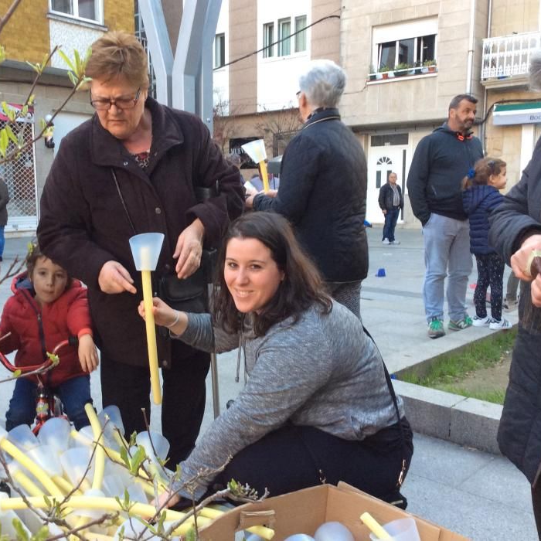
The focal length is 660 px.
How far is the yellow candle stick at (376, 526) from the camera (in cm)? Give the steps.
Edges: (361, 514), (388, 540)
Physical span ≈ 9.0 cm
Span in the image = √((388 - 361)² + (540 - 514)²) = 37 px
Depth = focal length · physical span / span in the image = 660 · 9.0 / 37 = 160.5 cm
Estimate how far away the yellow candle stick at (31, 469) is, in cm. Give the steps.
Edges: (1, 438), (62, 497)
Physical span ≈ 23.4 cm
Span in the image = √((62 - 1)² + (497 - 438)²) = 85 px
Depth = focal length · physical span / span in the image = 660 · 23.4 / 85 = 181.7 cm
